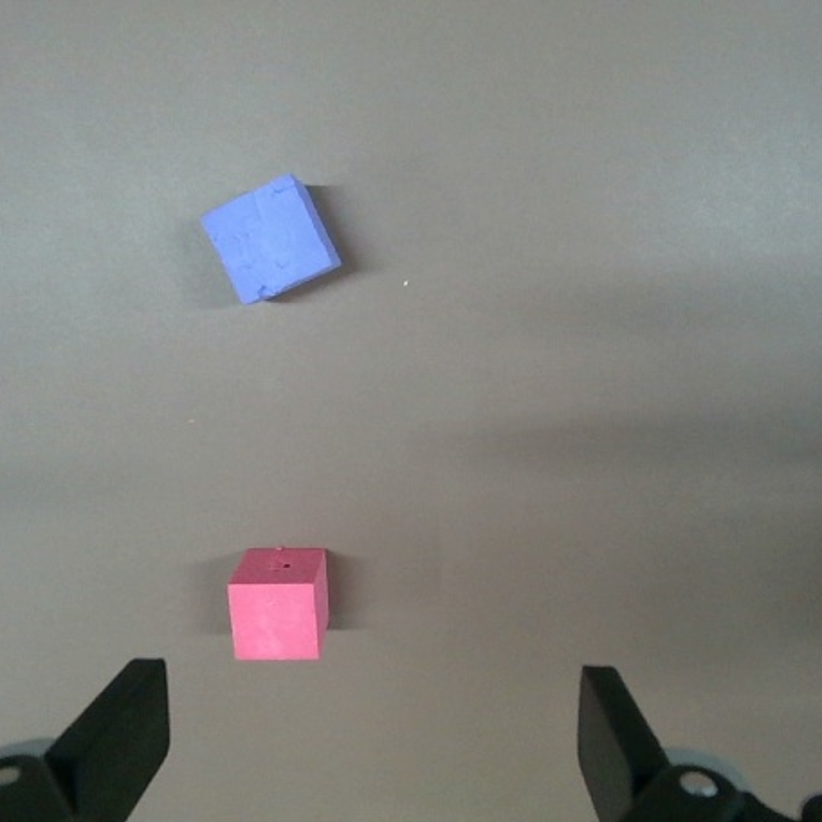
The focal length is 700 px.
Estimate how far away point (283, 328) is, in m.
0.490
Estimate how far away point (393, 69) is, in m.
0.449
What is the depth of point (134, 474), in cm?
51.6
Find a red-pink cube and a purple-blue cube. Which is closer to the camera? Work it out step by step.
Red-pink cube: pixel (278, 606), depth ≈ 47.9 cm
Purple-blue cube: pixel (271, 237), depth ≈ 41.9 cm
Depths: 41.9 < 47.9
Closer: purple-blue cube
